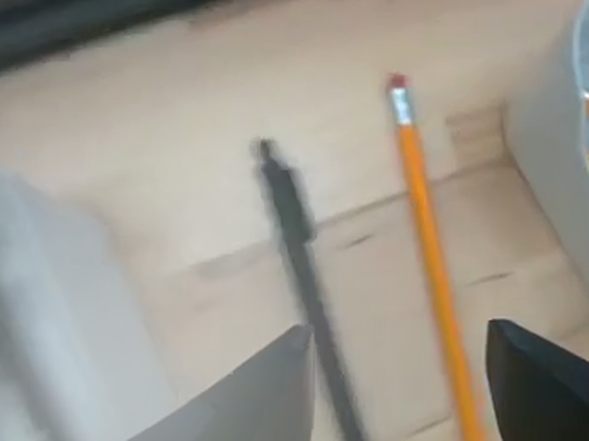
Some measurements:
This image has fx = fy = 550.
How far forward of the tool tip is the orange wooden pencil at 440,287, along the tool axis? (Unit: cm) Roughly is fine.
10 cm
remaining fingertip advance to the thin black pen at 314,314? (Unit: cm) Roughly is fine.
10 cm
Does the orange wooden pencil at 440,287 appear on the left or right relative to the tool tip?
Right
